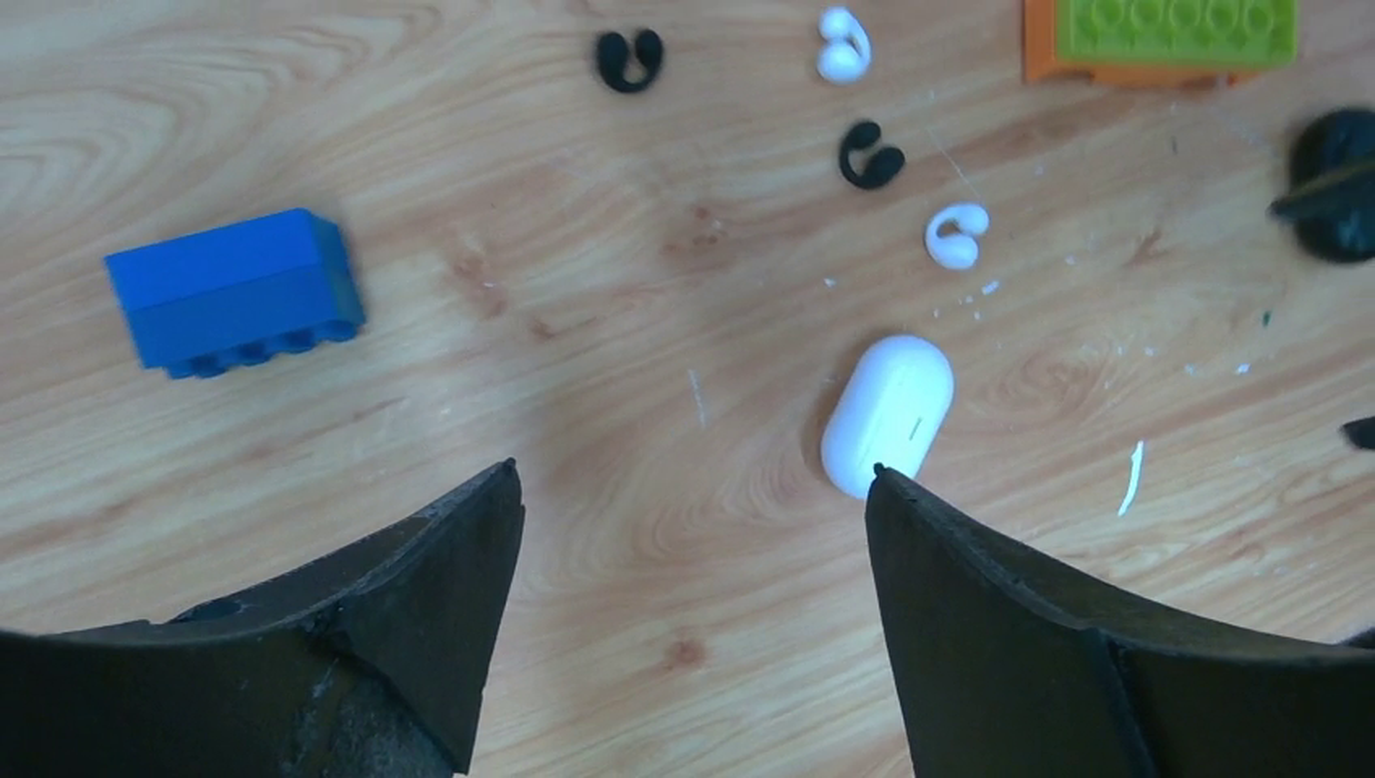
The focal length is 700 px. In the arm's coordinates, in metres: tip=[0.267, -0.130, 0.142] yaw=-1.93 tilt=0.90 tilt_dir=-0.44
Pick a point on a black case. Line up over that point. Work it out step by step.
Black case: pixel (1341, 232)
Going straight down, the gripper lands at: (658, 441)
Error right in the image: about 0.287 m
Error up in the image: about 0.093 m
Image right, in the arm's axes = (cos(yaw), sin(yaw)) = (cos(-1.93), sin(-1.93)) = (-0.352, -0.936)
Image up, in the arm's axes = (-sin(yaw), cos(yaw)) = (0.936, -0.352)
Move = error right * image right + error up * image up = 0.287 * (-0.352, -0.936) + 0.093 * (0.936, -0.352) = (-0.014, -0.301) m
Goal = tip + move = (0.267, -0.130) + (-0.014, -0.301) = (0.253, -0.431) m
Distance to move = sqrt((-0.014)^2 + (-0.301)^2) = 0.301 m
Already lined up (within 0.02 m)? 0.301 >= 0.02, so no
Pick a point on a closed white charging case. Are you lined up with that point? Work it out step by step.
Closed white charging case: pixel (887, 414)
Going straight down, the gripper lands at: (658, 441)
Error right in the image: about 0.086 m
Error up in the image: about 0.013 m
Image right, in the arm's axes = (cos(yaw), sin(yaw)) = (cos(-1.93), sin(-1.93)) = (-0.352, -0.936)
Image up, in the arm's axes = (-sin(yaw), cos(yaw)) = (0.936, -0.352)
Move = error right * image right + error up * image up = 0.086 * (-0.352, -0.936) + 0.013 * (0.936, -0.352) = (-0.018, -0.085) m
Goal = tip + move = (0.267, -0.130) + (-0.018, -0.085) = (0.249, -0.215) m
Distance to move = sqrt((-0.018)^2 + (-0.085)^2) = 0.087 m
Lined up (within 0.02 m)? 0.087 >= 0.02, so no
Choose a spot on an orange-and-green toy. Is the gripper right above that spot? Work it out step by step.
Orange-and-green toy: pixel (1160, 36)
Going straight down, the gripper lands at: (658, 441)
Error right in the image: about 0.189 m
Error up in the image: about 0.161 m
Image right, in the arm's axes = (cos(yaw), sin(yaw)) = (cos(-1.93), sin(-1.93)) = (-0.352, -0.936)
Image up, in the arm's axes = (-sin(yaw), cos(yaw)) = (0.936, -0.352)
Move = error right * image right + error up * image up = 0.189 * (-0.352, -0.936) + 0.161 * (0.936, -0.352) = (0.084, -0.234) m
Goal = tip + move = (0.267, -0.130) + (0.084, -0.234) = (0.351, -0.364) m
Distance to move = sqrt(0.084^2 + (-0.234)^2) = 0.249 m
Lined up (within 0.02 m)? 0.249 >= 0.02, so no
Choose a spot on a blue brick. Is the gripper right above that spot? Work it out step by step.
Blue brick: pixel (235, 290)
Going straight down, the gripper lands at: (658, 441)
Error right in the image: about -0.142 m
Error up in the image: about 0.050 m
Image right, in the arm's axes = (cos(yaw), sin(yaw)) = (cos(-1.93), sin(-1.93)) = (-0.352, -0.936)
Image up, in the arm's axes = (-sin(yaw), cos(yaw)) = (0.936, -0.352)
Move = error right * image right + error up * image up = -0.142 * (-0.352, -0.936) + 0.050 * (0.936, -0.352) = (0.097, 0.115) m
Goal = tip + move = (0.267, -0.130) + (0.097, 0.115) = (0.364, -0.015) m
Distance to move = sqrt(0.097^2 + 0.115^2) = 0.150 m
Lined up (within 0.02 m)? 0.150 >= 0.02, so no
